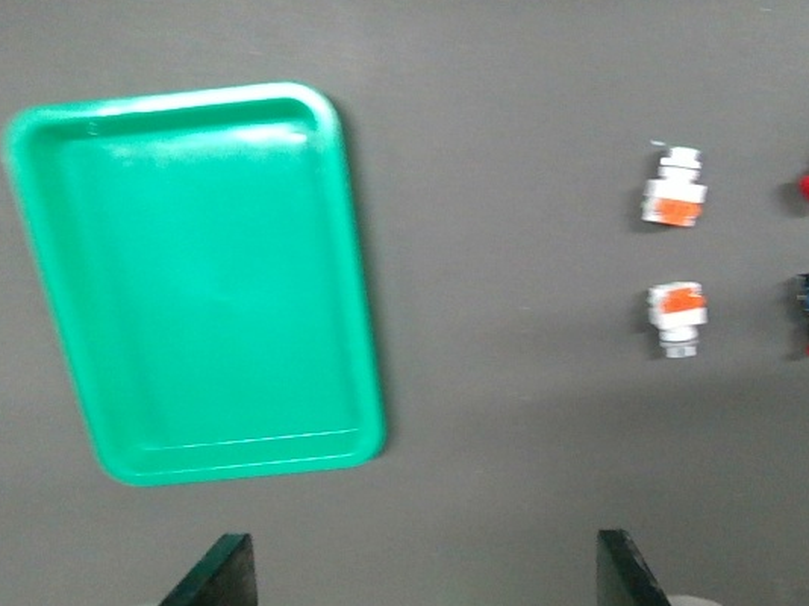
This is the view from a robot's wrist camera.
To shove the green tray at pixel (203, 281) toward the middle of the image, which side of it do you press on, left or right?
Left.
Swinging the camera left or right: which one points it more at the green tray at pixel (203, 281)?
Left.
